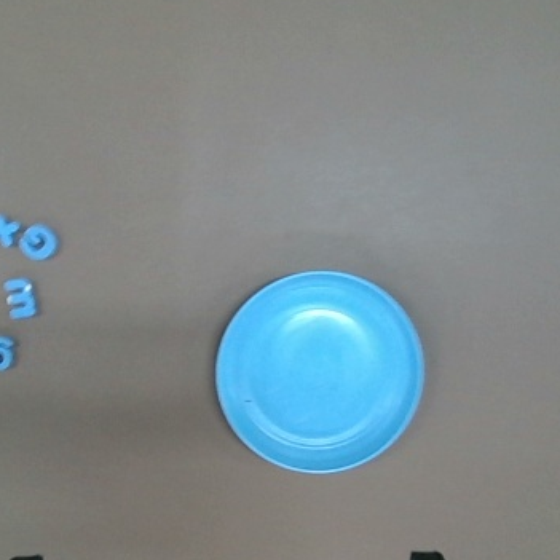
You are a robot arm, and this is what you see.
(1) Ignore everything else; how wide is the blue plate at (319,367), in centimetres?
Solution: 19.9 centimetres
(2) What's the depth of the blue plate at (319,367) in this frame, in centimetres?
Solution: 61.2 centimetres
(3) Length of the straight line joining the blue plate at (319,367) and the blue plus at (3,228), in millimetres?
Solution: 333 millimetres
